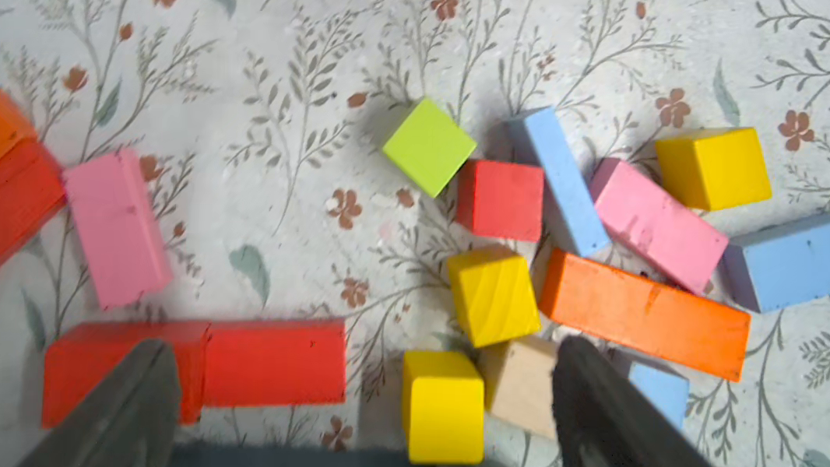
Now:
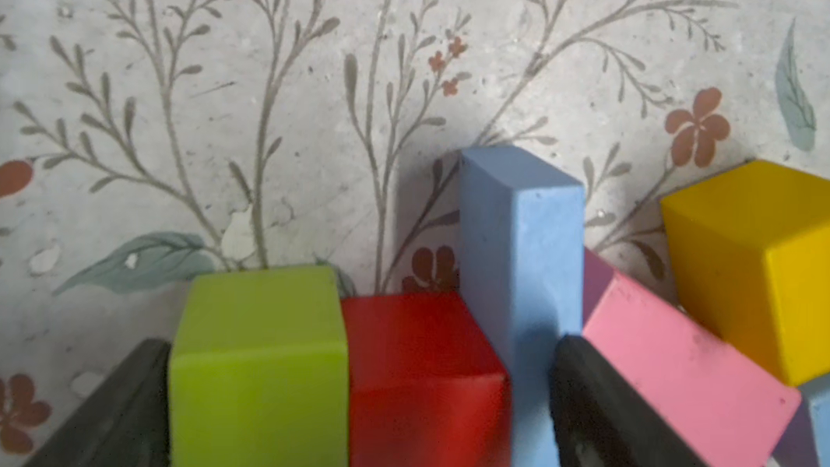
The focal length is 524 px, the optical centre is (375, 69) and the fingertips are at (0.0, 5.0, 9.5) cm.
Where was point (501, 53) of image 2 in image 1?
[570, 63]
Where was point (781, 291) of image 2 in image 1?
[704, 165]
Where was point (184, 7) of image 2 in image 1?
[432, 34]
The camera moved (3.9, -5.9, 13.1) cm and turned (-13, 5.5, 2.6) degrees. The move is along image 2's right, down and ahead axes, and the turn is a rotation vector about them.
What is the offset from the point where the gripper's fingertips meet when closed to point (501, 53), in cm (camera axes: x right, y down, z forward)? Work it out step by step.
Match in image 1: (570, 63)
Lens distortion: small
Corrected for the turn = (570, 63) rotated by (13, -5.5, -2.6) degrees = (516, -64)
Shift in y = -64 - 53 = -117 px
Pixels from centre = -64 - 69 = -133 px
Depth = (focal length × move down - pixels from centre × move ahead) / shift = (524 × (-5.9) - (-133) × 13.1) / (-117) = (-3091.6 - (-1742.3)) / (-117) = -1349.3 / (-117) = 11.5 cm
Right of the camera = (x - centre x) × depth / focal length = (501 - 375) × 11.5 / 524 = 2.8 cm
Down from the camera = (y - centre y) × depth / focal length = (53 - 69) × 11.5 / 524 = -0.4 cm
Offset = (right, down, depth) - fingertips = (2.8, -0.4, 11.5) - (0.0, 5.0, 9.5) = (2.8, -5.4, 2.0) cm
Between the fingers? no
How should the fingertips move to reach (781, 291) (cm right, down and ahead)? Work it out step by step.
Match in image 1: (704, 165)
Lens distortion: small
Corrected for the turn = (704, 165) rotated by (13, -5.5, -2.6) degrees = (635, 30)
Shift in y = 30 - 291 = -261 px
Pixels from centre = 30 - 69 = -39 px
Depth = (focal length × move down - pixels from centre × move ahead) / shift = (524 × (-5.9) - (-39) × 13.1) / (-261) = (-3091.6 - (-510.9)) / (-261) = -2580.7 / (-261) = 9.9 cm
Right of the camera ≈ 7.7 cm
Down from the camera ≈ 4.0 cm
Offset = (right, down, depth) - fingertips = (7.7, 4.0, 9.9) - (0.0, 5.0, 9.5) = (7.7, -1.0, 0.4) cm
Between the fingers? no
